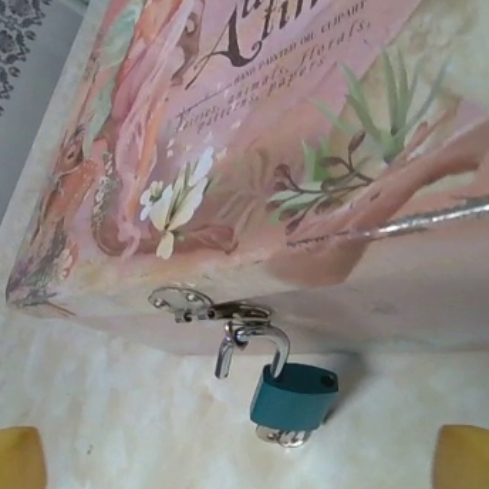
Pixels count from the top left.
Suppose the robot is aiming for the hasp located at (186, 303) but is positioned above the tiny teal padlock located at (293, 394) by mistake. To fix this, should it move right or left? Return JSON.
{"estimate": "left"}
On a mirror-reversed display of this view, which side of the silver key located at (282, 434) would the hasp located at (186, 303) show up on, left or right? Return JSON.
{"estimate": "right"}
